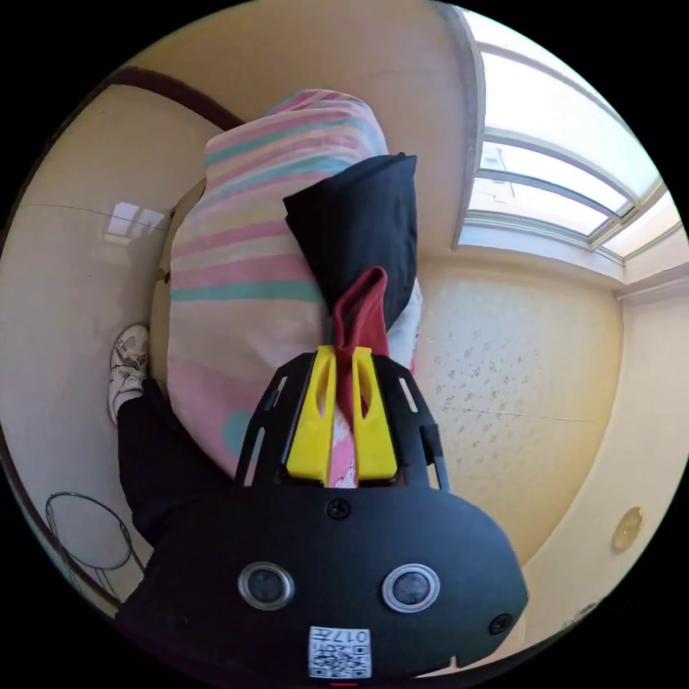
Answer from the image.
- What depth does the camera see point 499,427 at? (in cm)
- The z-distance from the camera to point 499,427 is 140.6 centimetres.
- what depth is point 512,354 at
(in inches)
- The camera sees point 512,354 at a depth of 53.1 inches.
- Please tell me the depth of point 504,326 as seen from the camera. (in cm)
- From the viewpoint of this photo, point 504,326 is 136.9 centimetres away.
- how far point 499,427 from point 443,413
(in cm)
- Point 443,413 lies at a distance from point 499,427 of about 53.9 centimetres.
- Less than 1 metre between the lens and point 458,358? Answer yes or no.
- no
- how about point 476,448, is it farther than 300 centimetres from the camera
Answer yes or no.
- no
